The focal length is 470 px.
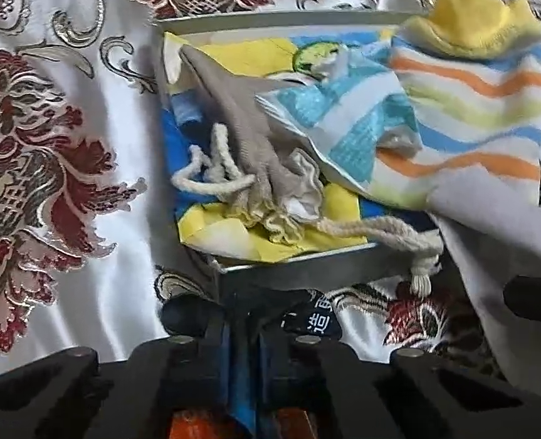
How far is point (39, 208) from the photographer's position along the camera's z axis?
205 millimetres

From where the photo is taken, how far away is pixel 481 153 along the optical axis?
0.245 m

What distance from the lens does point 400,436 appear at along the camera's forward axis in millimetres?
65

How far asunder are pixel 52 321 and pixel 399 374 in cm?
14.7

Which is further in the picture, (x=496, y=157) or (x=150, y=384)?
(x=496, y=157)

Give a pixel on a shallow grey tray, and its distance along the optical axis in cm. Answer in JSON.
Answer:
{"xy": [301, 275], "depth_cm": 20.0}

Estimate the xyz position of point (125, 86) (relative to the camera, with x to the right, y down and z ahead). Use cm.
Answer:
(-10.8, -9.9, 32.7)

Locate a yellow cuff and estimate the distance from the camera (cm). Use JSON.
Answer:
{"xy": [472, 20], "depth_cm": 26.9}

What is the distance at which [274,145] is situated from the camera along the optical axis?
231 millimetres

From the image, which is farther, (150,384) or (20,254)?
(20,254)

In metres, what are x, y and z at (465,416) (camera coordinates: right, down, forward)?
(0.032, 0.032, 0.067)

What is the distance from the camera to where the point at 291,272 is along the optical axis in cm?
19.7

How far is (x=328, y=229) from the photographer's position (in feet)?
0.725

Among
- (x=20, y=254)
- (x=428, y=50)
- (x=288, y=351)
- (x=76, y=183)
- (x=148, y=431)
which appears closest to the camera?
(x=148, y=431)

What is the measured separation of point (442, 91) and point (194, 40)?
202 millimetres

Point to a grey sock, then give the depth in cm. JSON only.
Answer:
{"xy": [508, 240], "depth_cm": 18.7}

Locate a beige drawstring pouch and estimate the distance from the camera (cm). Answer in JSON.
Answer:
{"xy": [245, 128], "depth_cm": 23.1}

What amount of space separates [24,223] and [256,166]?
4.52 inches

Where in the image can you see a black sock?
(301, 315)

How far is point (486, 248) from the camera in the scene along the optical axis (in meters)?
0.201

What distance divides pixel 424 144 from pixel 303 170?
9.1cm

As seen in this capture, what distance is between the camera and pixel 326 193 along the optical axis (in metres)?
0.228
